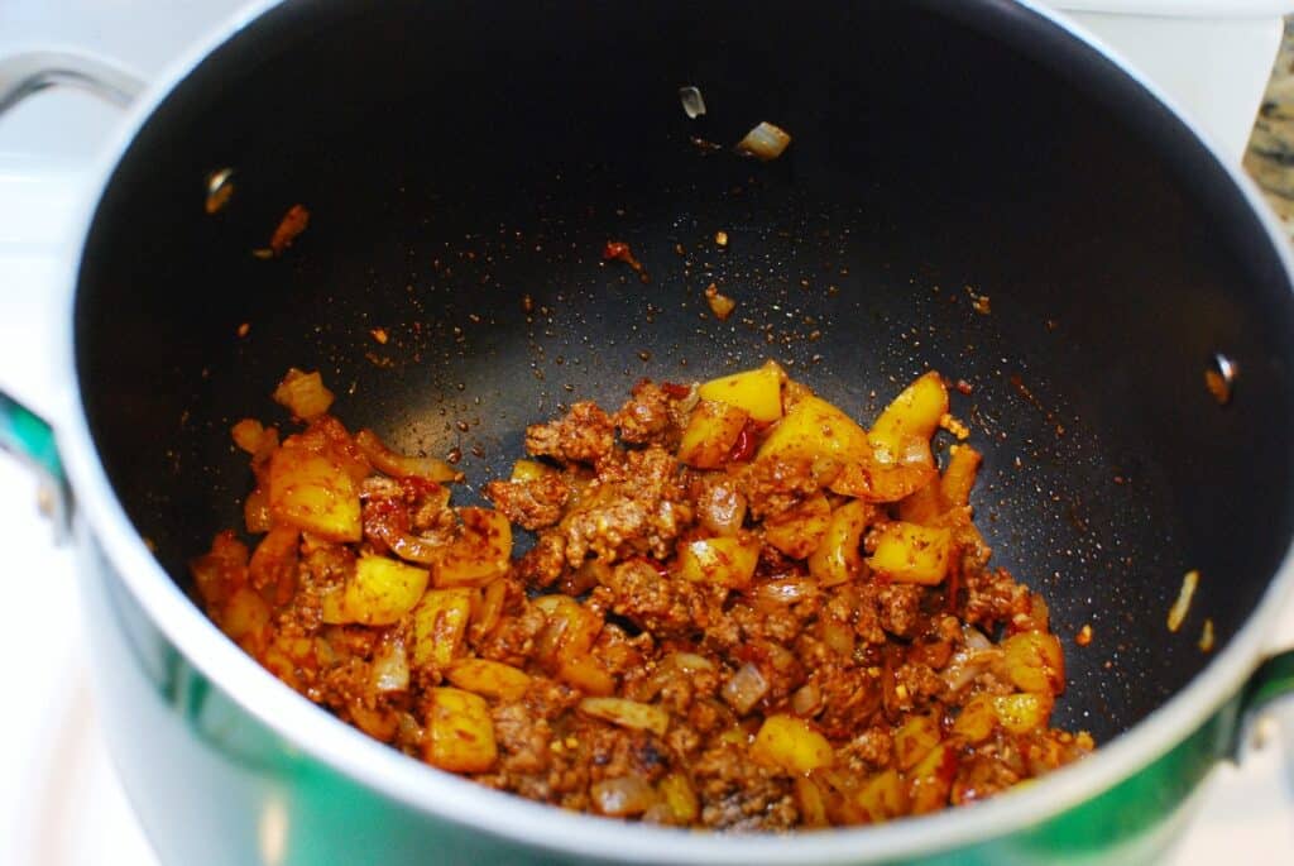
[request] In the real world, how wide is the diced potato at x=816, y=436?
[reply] 0.8 in
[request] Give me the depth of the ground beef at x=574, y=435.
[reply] 15.9 in
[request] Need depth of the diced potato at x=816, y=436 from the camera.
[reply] 15.7 in
